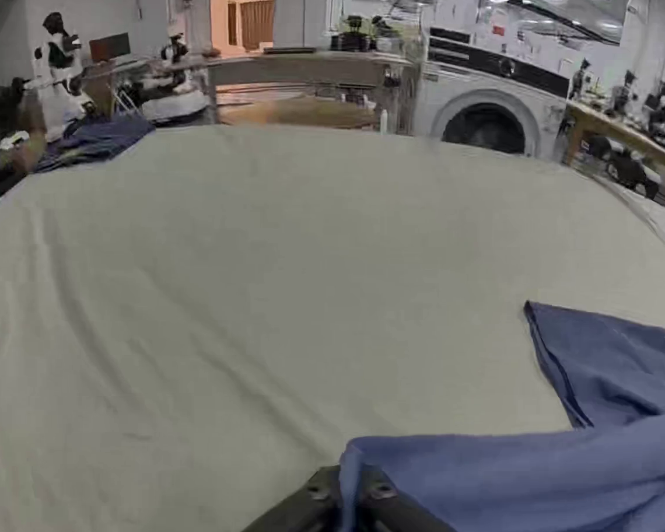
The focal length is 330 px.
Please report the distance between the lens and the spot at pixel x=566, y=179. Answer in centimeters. 68.8 centimeters, roughly.
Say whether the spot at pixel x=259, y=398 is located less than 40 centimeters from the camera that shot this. yes
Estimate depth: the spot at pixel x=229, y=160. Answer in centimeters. Looks like 58.1 centimeters.
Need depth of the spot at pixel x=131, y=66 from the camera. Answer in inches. Somewhere near 134.4 inches.
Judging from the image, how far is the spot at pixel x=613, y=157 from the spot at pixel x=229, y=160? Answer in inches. Straight line: 185.3 inches.
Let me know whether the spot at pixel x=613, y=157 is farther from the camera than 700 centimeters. no
